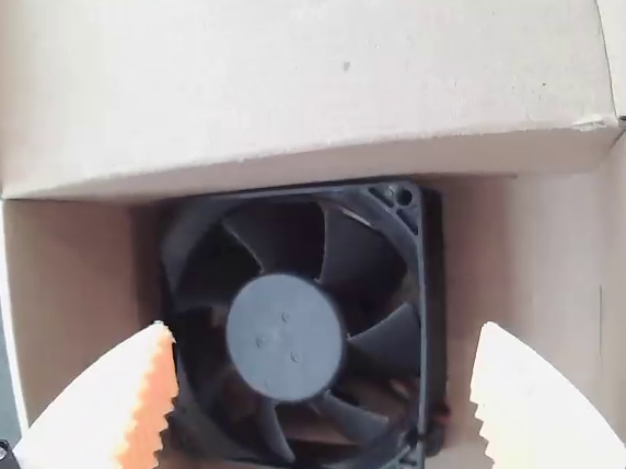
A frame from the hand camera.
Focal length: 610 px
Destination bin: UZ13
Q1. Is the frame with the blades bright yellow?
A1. No, it is black.

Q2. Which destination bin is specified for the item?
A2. The specified destination bin is UZ13.

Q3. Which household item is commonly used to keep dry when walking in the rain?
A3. An umbrella.

Q4. What's the camera depth reading for the fan seen at (299, 332)? Tell me briefly.
A4. Close to 7.2 inches.

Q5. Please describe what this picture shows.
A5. The picture shows a black cooling fan lying inside an open cardboard box, with pale, serrated gripper fingers at either side.

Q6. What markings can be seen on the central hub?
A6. The hub bears a few small round marks on its otherwise plain surface.

